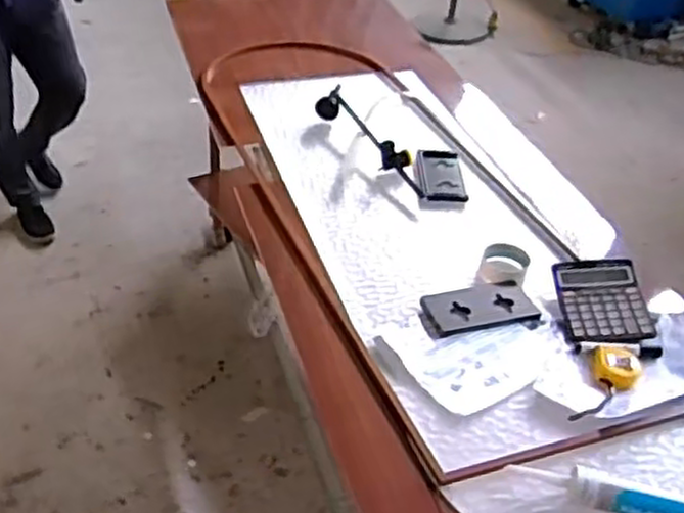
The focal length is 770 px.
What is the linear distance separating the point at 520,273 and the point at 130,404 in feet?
4.038

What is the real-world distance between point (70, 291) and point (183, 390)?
0.628 m

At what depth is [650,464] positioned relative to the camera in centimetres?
110.5

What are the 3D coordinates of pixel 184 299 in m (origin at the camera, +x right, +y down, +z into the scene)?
(-0.531, 0.147, 2.548)

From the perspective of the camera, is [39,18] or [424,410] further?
[39,18]

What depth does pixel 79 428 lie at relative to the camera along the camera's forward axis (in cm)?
205.2

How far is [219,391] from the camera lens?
224.5 cm

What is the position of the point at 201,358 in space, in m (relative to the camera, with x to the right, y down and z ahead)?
(-0.436, 0.316, 2.346)

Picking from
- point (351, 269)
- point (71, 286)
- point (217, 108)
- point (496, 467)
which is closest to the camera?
point (496, 467)

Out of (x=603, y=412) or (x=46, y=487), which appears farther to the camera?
(x=46, y=487)

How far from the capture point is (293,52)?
6.968 feet

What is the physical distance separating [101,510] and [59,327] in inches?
29.70

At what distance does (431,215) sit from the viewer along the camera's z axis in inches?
62.35

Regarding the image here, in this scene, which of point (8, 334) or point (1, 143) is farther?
point (1, 143)

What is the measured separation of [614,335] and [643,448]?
207mm

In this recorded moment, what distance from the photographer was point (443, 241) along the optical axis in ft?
4.905

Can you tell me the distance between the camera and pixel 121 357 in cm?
229.3

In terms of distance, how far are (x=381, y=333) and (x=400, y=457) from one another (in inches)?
9.98

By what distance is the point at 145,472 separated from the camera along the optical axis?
6.399ft

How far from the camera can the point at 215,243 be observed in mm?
2741

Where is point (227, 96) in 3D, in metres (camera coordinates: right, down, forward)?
(-0.289, -0.396, 1.923)

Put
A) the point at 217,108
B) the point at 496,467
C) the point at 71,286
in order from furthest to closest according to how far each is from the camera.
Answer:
the point at 71,286 → the point at 217,108 → the point at 496,467

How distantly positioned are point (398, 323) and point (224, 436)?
3.212ft
